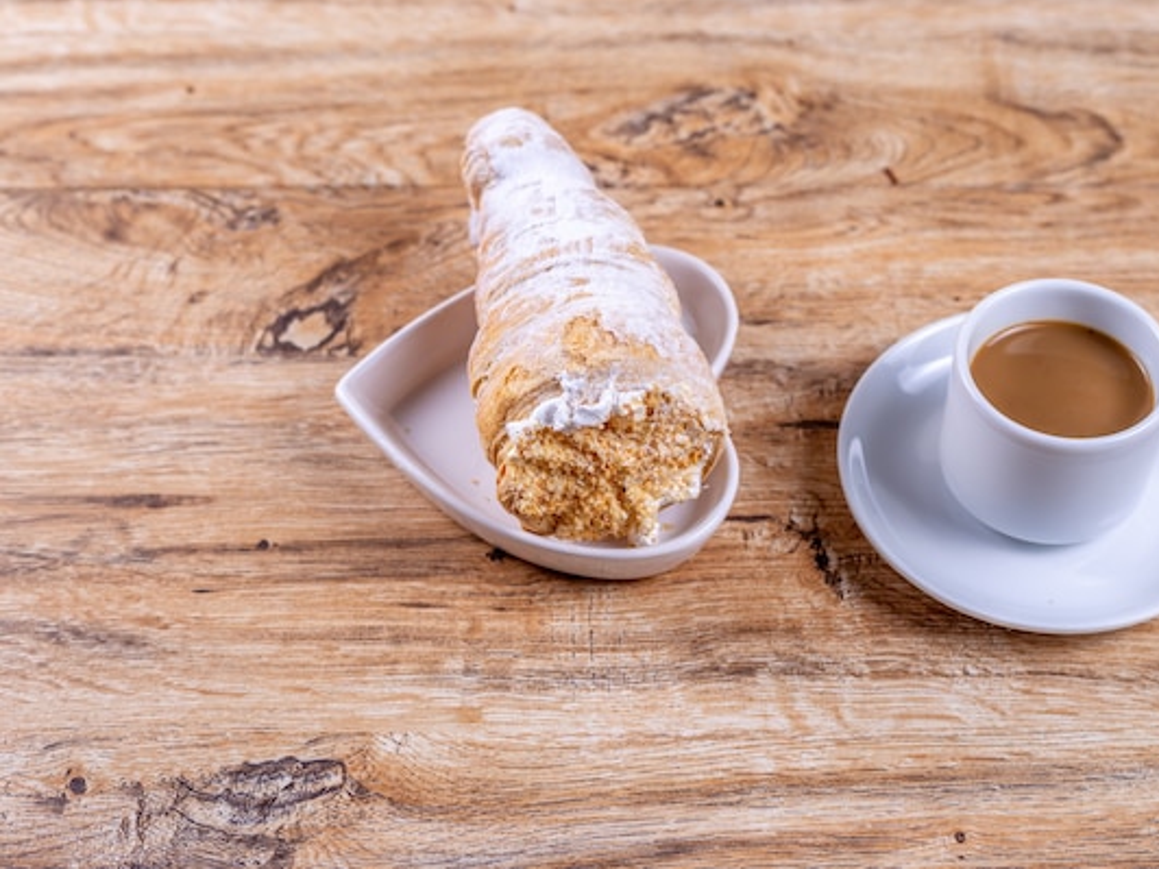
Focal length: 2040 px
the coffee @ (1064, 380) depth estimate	22.3in
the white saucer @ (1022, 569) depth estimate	22.5in
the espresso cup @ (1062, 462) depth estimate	21.4in
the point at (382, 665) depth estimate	22.3in
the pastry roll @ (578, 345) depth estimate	21.5in
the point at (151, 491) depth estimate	23.8in
